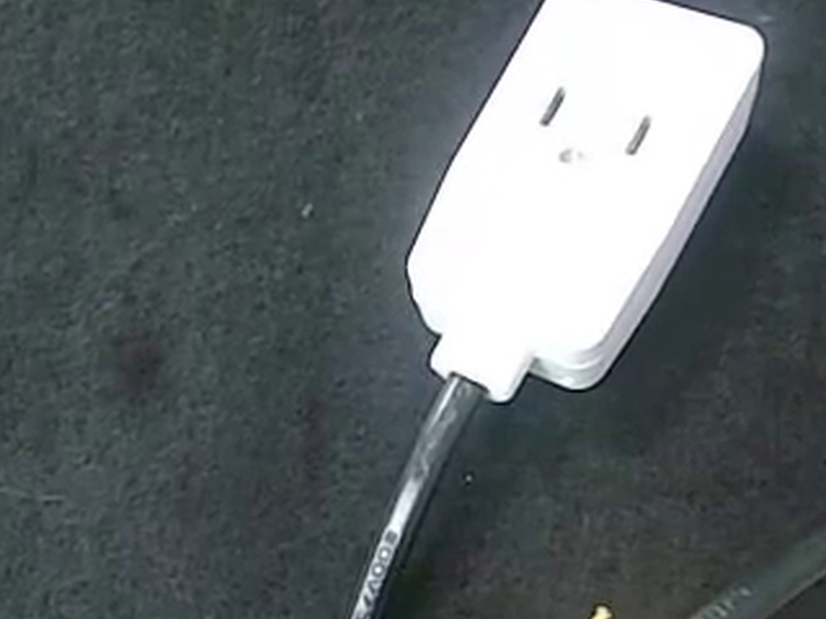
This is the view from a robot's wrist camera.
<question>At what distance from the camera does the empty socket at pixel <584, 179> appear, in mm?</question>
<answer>150 mm</answer>
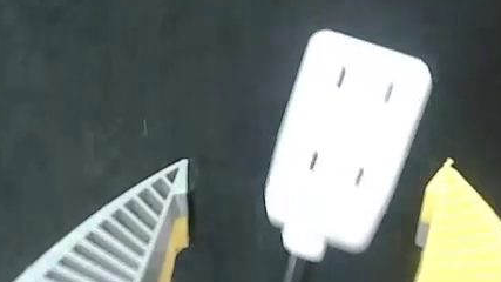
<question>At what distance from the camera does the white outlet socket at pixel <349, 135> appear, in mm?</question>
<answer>128 mm</answer>
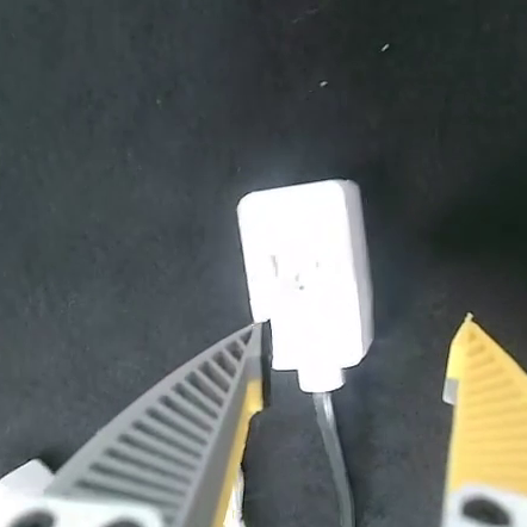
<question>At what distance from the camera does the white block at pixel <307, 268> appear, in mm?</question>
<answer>146 mm</answer>
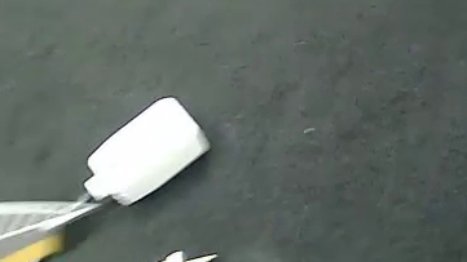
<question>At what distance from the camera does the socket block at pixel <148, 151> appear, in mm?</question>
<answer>289 mm</answer>
